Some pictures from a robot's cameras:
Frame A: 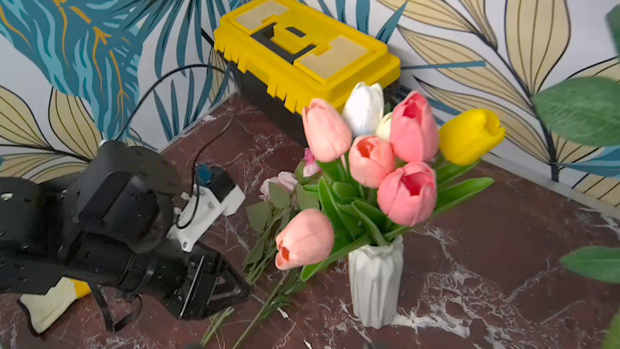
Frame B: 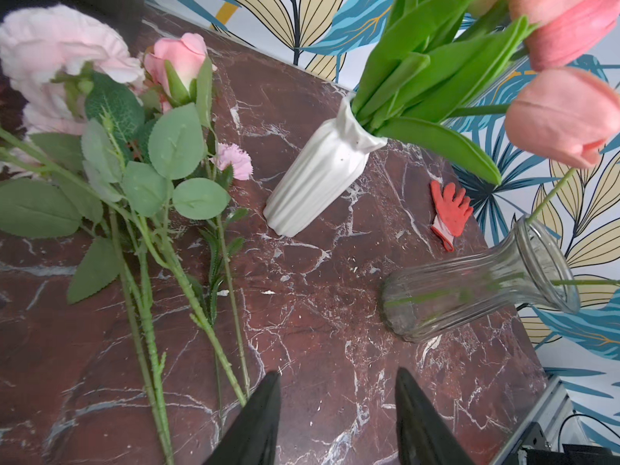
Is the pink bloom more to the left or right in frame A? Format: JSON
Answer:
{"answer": "right"}
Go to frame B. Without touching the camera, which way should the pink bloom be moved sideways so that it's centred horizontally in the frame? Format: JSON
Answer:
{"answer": "left"}
